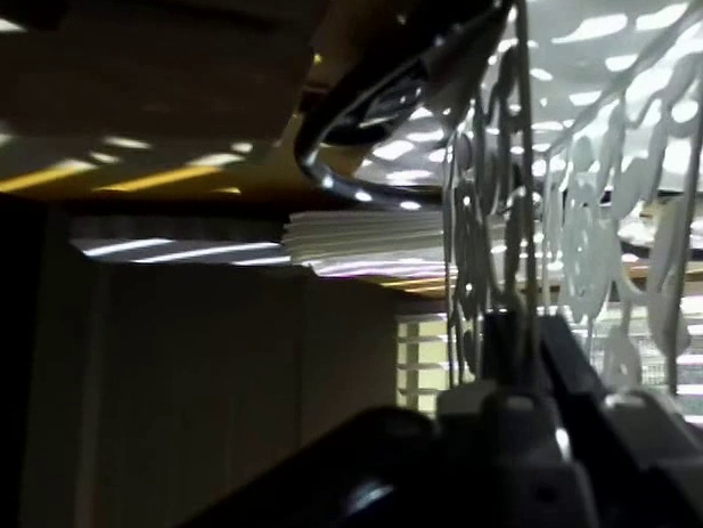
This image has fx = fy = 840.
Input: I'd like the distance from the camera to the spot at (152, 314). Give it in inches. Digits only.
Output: 37.6
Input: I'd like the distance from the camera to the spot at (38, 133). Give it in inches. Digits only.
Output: 7.4
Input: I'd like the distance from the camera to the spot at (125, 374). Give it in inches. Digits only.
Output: 38.0
